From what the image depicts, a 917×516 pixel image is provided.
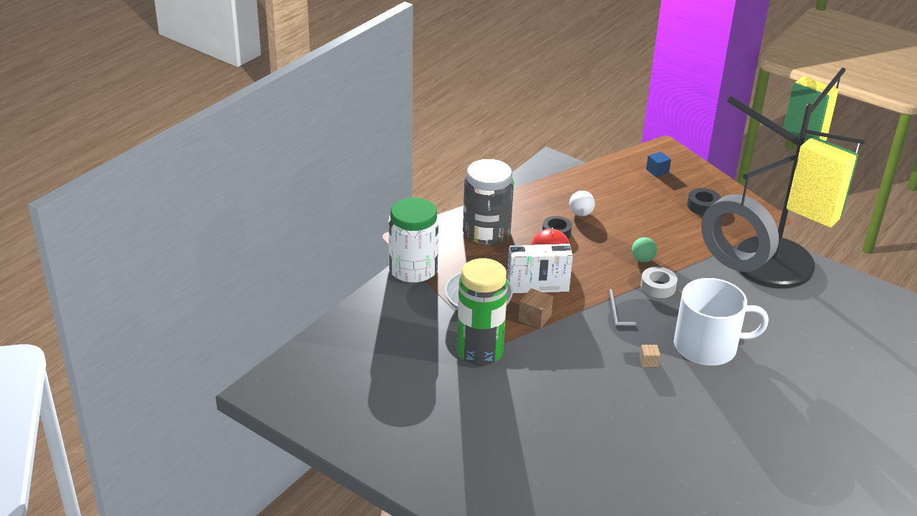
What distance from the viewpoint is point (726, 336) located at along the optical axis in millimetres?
1707

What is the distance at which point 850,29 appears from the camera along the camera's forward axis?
10.886ft

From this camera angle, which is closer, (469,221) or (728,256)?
(728,256)

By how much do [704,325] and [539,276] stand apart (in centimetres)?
27.2

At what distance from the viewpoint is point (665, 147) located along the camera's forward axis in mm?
2208

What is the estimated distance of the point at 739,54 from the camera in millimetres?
3087

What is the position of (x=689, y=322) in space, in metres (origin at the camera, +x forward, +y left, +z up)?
(1.712, -0.328, -0.091)

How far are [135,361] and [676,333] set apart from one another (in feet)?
2.90

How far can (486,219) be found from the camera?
6.295 feet

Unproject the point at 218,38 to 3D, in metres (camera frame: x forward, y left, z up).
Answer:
(3.993, 0.795, 0.726)

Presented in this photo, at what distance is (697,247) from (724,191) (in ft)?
0.59

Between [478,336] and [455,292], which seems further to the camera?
[455,292]

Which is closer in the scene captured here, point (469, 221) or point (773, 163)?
point (773, 163)

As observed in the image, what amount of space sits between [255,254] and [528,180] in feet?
1.64

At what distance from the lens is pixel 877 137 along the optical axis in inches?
147.98

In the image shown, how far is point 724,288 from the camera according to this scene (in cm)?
175.7

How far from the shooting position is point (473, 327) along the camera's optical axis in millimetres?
1675

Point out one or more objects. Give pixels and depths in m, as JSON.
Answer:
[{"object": "box", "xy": [539, 267], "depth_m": 1.830}]
